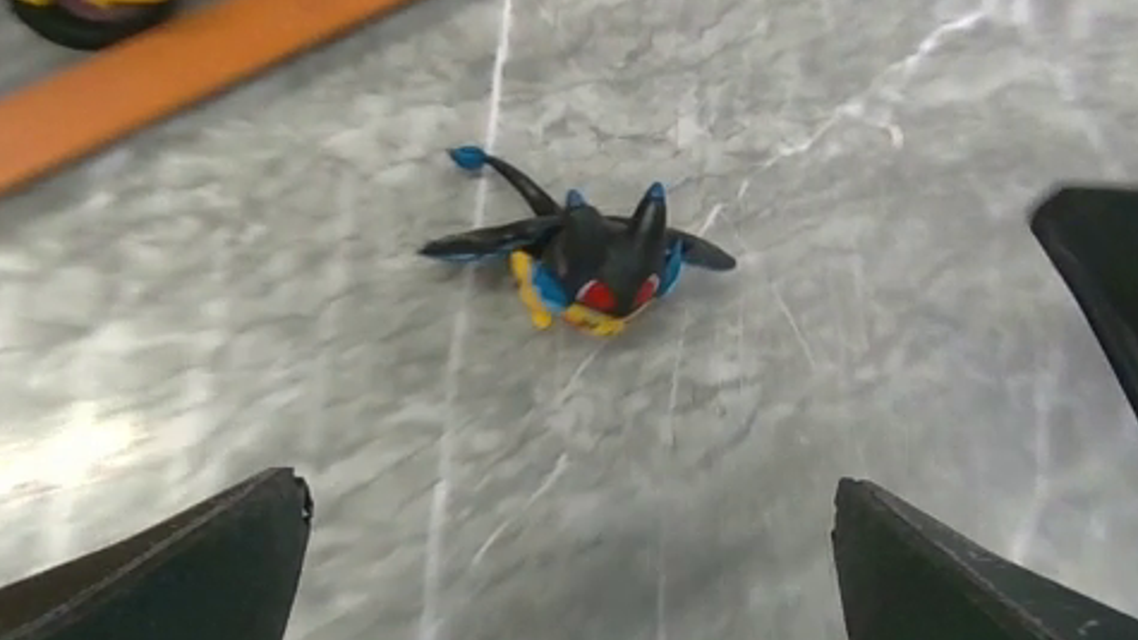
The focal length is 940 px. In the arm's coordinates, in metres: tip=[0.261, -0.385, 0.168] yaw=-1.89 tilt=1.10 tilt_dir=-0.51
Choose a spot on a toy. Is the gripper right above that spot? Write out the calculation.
Toy: pixel (590, 269)
Spot straight below the gripper: (420, 523)
Error right in the image: about 0.033 m
Error up in the image: about 0.068 m
Image right, in the arm's axes = (cos(yaw), sin(yaw)) = (cos(-1.89), sin(-1.89)) = (-0.314, -0.949)
Image up, in the arm's axes = (-sin(yaw), cos(yaw)) = (0.949, -0.314)
Move = error right * image right + error up * image up = 0.033 * (-0.314, -0.949) + 0.068 * (0.949, -0.314) = (0.054, -0.053) m
New position = tip + move = (0.261, -0.385) + (0.054, -0.053) = (0.315, -0.438) m
Length of the move = sqrt(0.054^2 + (-0.053)^2) = 0.076 m
Lined up (within 0.02 m)? 0.076 >= 0.02, so no
